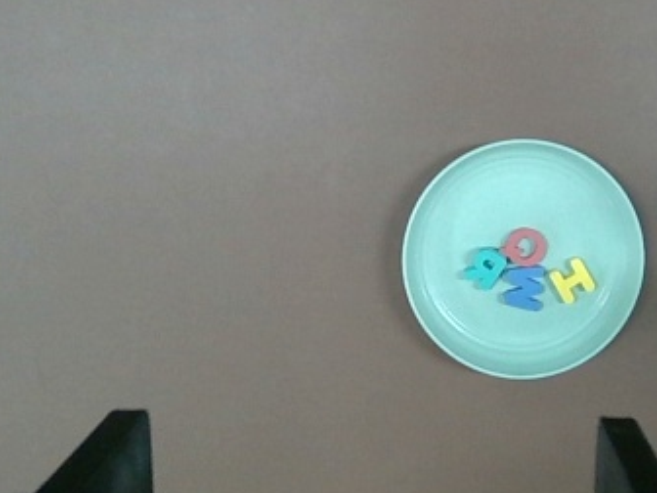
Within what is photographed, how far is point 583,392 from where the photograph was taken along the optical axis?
650mm

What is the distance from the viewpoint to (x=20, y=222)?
686mm

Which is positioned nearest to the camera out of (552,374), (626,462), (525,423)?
(626,462)

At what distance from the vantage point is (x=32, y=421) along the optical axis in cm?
71.5

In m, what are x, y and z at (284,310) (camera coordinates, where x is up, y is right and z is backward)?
(-0.053, -0.036, -0.670)

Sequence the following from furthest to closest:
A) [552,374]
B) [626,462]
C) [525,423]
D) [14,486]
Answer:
[14,486], [525,423], [552,374], [626,462]

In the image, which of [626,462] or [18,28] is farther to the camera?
[18,28]

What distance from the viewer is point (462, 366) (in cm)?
66.0

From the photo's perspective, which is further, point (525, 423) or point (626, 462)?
point (525, 423)

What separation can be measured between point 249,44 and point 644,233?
1.217 feet

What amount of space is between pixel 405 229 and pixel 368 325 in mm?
89

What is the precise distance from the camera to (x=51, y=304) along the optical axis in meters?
0.69

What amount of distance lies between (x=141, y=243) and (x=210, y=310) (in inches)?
3.21

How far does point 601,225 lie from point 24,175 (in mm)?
493

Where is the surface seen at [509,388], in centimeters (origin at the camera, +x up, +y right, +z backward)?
(-12.2, 15.7, -65.8)

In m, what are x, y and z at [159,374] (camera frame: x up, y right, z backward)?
(-0.109, -0.144, -0.694)

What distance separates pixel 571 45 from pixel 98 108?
0.40m

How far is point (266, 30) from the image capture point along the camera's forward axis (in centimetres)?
63.2

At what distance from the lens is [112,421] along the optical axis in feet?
0.51

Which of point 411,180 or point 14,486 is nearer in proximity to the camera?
point 411,180

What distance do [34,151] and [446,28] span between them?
366 millimetres

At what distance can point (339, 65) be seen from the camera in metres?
0.63

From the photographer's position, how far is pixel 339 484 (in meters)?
0.69
